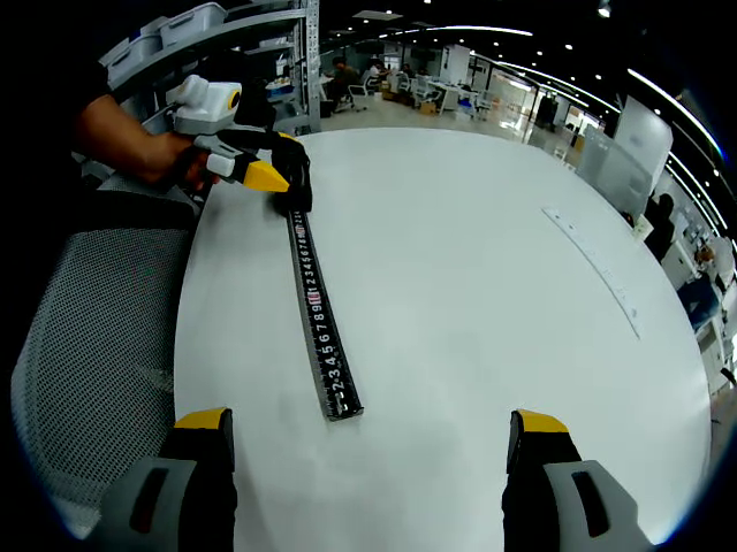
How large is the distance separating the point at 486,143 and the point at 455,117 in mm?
4312

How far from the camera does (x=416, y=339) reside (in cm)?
19.6

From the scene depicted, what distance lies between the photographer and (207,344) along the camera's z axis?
0.182m

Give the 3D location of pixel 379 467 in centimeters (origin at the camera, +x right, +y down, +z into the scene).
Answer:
(0.5, 12.2, 13.7)

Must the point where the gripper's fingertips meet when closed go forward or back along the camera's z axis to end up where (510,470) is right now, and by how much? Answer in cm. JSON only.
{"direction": "back", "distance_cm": 5.8}

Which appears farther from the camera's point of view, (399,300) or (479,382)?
(399,300)

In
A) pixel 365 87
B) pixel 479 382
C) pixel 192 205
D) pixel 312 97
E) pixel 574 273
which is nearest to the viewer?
pixel 479 382

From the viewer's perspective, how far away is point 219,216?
0.947ft

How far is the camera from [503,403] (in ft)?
0.534

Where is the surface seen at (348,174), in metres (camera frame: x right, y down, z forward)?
(-0.037, -0.186, 0.352)

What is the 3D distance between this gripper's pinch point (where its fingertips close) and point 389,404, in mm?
45

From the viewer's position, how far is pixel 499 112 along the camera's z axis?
366.4cm

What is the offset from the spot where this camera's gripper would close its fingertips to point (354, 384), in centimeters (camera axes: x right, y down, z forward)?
(-1.6, 0.2, 3.3)

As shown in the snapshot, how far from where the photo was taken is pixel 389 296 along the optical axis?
0.720 ft

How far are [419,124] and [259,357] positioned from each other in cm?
383.0

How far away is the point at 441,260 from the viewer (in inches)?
9.76

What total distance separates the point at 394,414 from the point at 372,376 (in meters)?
0.034

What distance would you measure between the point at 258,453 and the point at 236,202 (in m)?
0.326

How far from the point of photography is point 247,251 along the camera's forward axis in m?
0.249

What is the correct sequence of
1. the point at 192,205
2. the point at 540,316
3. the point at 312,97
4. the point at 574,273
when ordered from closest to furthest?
the point at 540,316 < the point at 574,273 < the point at 192,205 < the point at 312,97

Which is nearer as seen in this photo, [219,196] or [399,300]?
[399,300]

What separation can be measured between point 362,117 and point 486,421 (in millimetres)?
4017

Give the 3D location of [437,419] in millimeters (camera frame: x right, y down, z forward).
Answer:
(48, 94, 158)

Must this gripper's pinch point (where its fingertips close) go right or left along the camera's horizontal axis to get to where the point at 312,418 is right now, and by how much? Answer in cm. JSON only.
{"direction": "left", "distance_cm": 4.7}

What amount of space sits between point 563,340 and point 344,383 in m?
0.223

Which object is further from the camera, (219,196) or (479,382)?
(219,196)

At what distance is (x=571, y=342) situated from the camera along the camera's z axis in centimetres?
19.3
